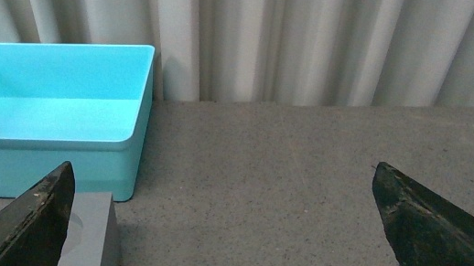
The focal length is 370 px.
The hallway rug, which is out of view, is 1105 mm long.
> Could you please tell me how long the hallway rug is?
1105 mm
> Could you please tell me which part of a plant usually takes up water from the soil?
The roots
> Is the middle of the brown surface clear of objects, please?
Yes, the middle of the brown surface is clear.
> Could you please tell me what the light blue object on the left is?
An open-topped tub or bin
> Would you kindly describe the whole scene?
A brown, slightly speckled surface stretches back to a pale grey, pleated backdrop. A light blue open-topped tub stands on the left, with a grey block-like object in front of it. Dark gripper fingers reach in from both sides at the bottom.
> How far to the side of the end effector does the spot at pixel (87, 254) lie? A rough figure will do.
left 9 cm
